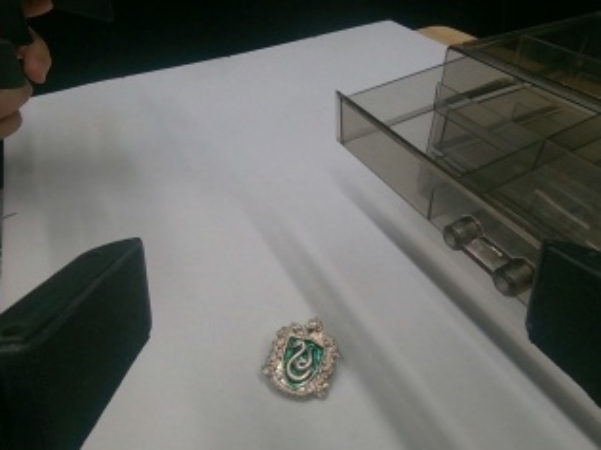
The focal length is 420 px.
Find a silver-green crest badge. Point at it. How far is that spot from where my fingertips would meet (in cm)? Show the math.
Where the fingertips would meet: pixel (325, 251), depth ≈ 11.2 cm
Silver-green crest badge: pixel (299, 365), depth ≈ 19.8 cm
Ahead = object depth − fingertip depth = 19.8 − 11.2 = 8.6 cm
Right of the fingertips ≈ -0.5 cm
Down from the fingertips ≈ 6.0 cm
Total distance = √(ahead² + right² + down²) = √(8.6² + (-0.5)² + 6.0²) = 10.5 cm
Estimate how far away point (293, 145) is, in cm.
35.9
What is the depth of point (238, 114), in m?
0.404
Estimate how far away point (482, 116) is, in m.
0.221
